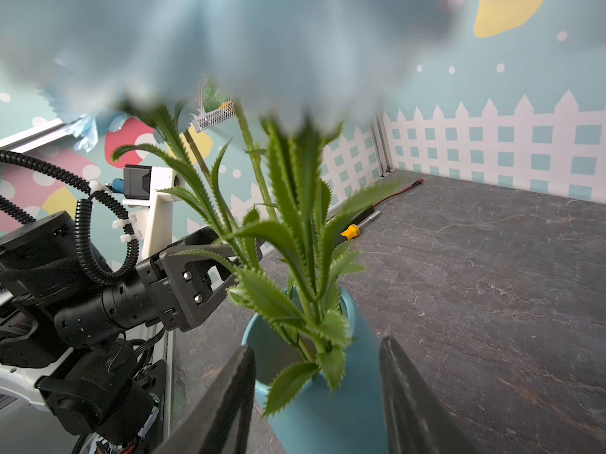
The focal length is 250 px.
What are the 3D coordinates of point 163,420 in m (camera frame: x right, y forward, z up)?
(-0.205, 0.391, -0.266)

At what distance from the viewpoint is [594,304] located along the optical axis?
0.284 meters

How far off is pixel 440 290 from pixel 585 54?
0.389 meters

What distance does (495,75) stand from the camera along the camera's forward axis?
461 mm

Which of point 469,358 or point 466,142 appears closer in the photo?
point 469,358

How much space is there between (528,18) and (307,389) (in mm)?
591

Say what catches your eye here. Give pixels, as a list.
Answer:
- leafy stems (309, 275)

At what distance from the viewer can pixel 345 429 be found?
0.122 m

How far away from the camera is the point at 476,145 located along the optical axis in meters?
0.556

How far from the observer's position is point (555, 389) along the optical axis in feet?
0.798

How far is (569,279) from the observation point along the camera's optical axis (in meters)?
0.317

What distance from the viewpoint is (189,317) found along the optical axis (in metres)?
0.225

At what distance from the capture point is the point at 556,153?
1.430 feet

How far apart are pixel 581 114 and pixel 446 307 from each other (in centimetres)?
36.8

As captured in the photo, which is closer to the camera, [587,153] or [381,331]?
[381,331]

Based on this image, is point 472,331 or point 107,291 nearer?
point 107,291

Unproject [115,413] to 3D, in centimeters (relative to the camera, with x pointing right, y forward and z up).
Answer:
(-24.2, 34.6, -22.6)

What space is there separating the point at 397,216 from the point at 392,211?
3.0 centimetres
